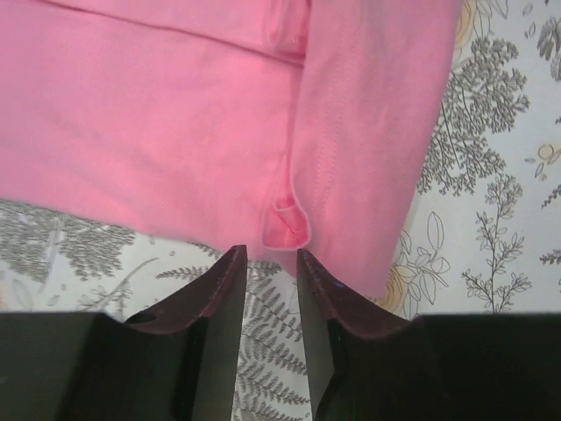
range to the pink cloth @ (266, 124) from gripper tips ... 72mm
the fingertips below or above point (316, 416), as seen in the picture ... above
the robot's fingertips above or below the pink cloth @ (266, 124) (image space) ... below
